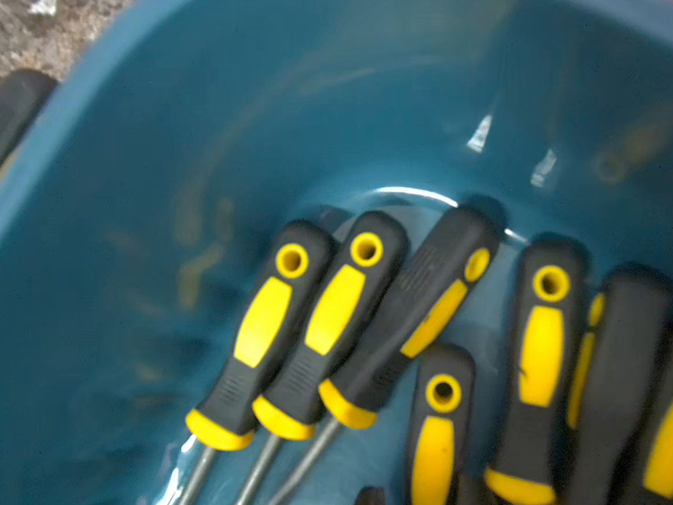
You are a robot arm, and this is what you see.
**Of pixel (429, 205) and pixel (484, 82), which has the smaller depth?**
pixel (484, 82)

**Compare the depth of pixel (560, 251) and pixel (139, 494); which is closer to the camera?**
pixel (560, 251)

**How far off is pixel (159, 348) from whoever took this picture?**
101 mm

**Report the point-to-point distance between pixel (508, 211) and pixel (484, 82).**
40 mm

